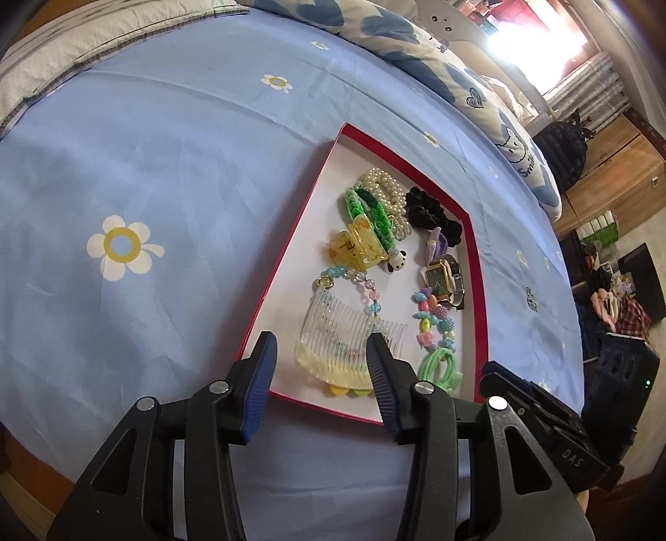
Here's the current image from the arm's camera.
1. How far is the point at (393, 331) to the blue flowered bed at pixel (145, 187)?
220 millimeters
2. Say how far the point at (264, 391) is from the blue flowered bedsheet at pixel (166, 166).
I get 180 millimeters.
3. What's nearer the camera in this picture, the point at (393, 331) or the blue flowered bed at pixel (145, 187)?
The blue flowered bed at pixel (145, 187) is the nearer one.
